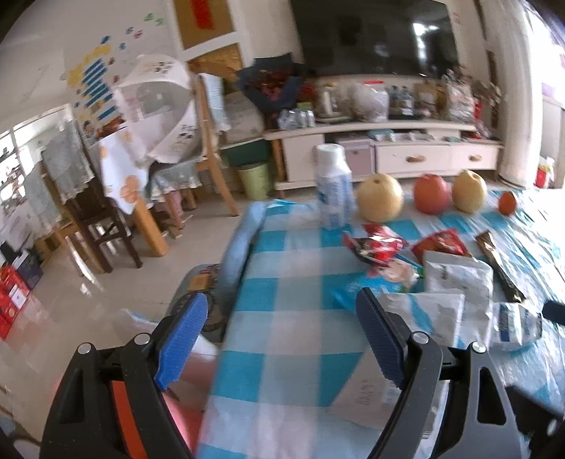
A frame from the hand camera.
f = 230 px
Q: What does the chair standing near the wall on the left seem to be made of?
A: Its frame seems to be made of wood.
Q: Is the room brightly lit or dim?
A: The room is brightly lit, with strong light coming in from the right.
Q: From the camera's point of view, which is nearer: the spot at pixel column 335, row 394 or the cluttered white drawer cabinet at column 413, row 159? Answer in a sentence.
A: In the comparison between the spot at pixel column 335, row 394 and the cluttered white drawer cabinet at column 413, row 159, the closer to the camera is the spot at pixel column 335, row 394.
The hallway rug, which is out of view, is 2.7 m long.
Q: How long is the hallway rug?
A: The hallway rug is 2.7 m long.
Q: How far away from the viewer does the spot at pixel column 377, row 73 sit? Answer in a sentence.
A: The estimated depth of the spot at pixel column 377, row 73 from the camera is 114.5 cm.
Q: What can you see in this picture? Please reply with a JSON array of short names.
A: ["table", "checked tablecloth", "round fruits", "bottle", "snack packets", "chairs", "white drawer cabinet", "television", "curtain", "black gripper parts"]
